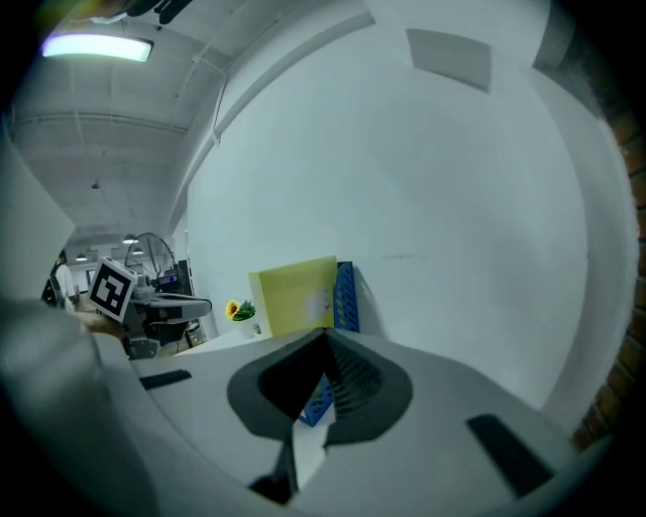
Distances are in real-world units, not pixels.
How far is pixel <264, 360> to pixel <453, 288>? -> Straight line: 15.2 inches.
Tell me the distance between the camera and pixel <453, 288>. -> Looks like 11.1 inches.
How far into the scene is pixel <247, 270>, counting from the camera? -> 27.2 inches, roughly.
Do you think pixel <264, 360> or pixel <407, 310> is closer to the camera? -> Pixel <264, 360> is in front.
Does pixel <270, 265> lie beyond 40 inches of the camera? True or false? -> False
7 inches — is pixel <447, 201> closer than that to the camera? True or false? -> False
